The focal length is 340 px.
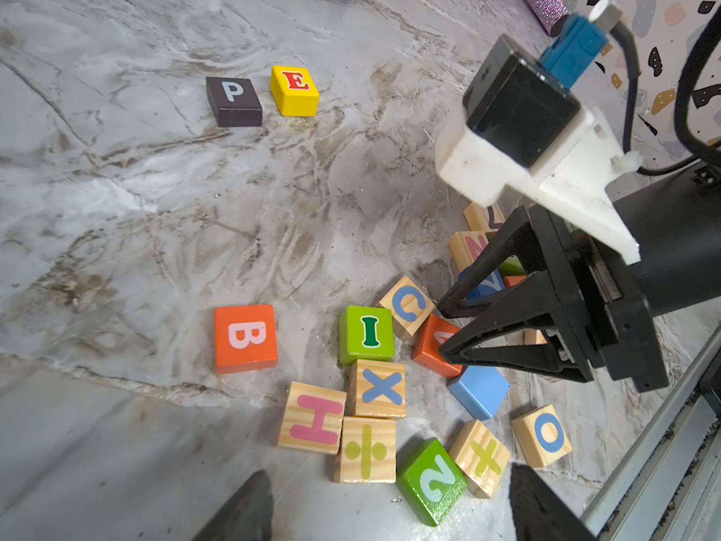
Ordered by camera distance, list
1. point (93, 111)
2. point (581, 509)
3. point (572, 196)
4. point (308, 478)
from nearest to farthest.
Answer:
point (572, 196) → point (308, 478) → point (581, 509) → point (93, 111)

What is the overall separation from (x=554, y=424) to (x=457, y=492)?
0.089m

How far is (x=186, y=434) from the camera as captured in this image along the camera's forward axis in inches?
6.54

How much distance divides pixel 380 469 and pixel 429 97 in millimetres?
336

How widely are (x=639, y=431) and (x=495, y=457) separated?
0.162 m

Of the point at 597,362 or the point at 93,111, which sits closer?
the point at 597,362

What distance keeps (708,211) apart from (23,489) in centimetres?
29.3

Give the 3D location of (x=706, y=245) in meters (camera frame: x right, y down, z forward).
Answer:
(0.141, -0.010, 0.125)

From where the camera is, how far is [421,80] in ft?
1.223

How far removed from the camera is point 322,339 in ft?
0.679

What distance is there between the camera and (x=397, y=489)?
0.179 metres

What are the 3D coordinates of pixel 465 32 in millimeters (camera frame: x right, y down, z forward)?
(143, -298, 463)

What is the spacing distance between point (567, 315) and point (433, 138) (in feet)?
0.790

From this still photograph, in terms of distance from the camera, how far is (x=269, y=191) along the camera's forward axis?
0.245 metres

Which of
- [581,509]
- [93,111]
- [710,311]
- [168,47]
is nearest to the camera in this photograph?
[581,509]

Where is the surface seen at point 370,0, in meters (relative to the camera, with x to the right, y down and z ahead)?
(0.014, -0.291, 0.413)

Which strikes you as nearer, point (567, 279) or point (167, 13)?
point (567, 279)

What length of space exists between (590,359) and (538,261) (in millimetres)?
63

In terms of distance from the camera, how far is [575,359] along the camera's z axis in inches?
5.90

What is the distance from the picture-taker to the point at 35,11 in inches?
10.01

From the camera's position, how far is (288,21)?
1.118 feet

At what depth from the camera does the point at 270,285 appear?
0.213 metres

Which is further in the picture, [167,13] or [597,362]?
[167,13]
